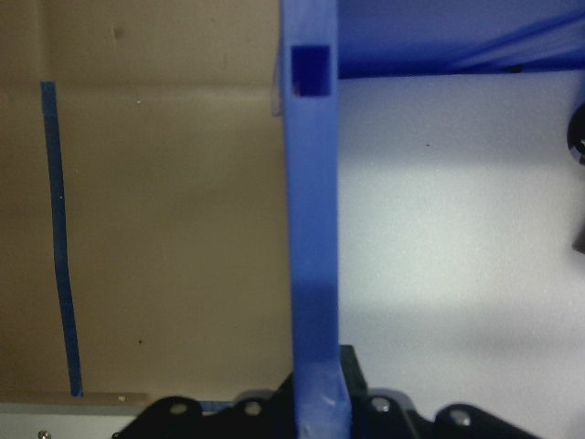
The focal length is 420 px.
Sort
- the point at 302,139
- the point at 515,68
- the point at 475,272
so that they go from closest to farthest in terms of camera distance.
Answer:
the point at 302,139
the point at 515,68
the point at 475,272

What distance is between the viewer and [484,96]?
0.750 feet

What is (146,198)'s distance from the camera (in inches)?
12.12

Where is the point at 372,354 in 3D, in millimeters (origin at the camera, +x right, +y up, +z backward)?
(46, -82, -257)

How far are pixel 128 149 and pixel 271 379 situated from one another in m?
0.21

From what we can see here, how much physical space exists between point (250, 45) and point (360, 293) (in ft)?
0.59

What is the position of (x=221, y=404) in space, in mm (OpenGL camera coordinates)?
(-60, -150, -341)

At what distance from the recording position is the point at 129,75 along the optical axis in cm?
29.0

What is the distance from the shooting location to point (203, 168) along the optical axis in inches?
11.92

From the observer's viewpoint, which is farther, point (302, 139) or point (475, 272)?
point (475, 272)

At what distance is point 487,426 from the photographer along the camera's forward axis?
0.10m

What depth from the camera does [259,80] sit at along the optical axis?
0.953 feet

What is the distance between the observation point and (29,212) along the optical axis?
0.31m

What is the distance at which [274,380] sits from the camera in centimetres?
33.7

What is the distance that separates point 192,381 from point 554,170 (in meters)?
0.29

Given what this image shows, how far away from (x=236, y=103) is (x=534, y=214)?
0.658 feet

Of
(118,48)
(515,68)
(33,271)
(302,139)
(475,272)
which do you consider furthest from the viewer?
(33,271)

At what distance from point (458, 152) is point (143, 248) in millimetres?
228

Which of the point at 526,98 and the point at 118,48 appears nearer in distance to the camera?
the point at 526,98

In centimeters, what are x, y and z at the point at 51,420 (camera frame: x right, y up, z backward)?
(-20.0, -16.4, -34.3)

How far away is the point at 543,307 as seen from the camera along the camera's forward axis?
251 mm

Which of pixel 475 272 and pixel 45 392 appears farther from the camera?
pixel 45 392

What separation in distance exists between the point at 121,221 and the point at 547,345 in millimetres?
297
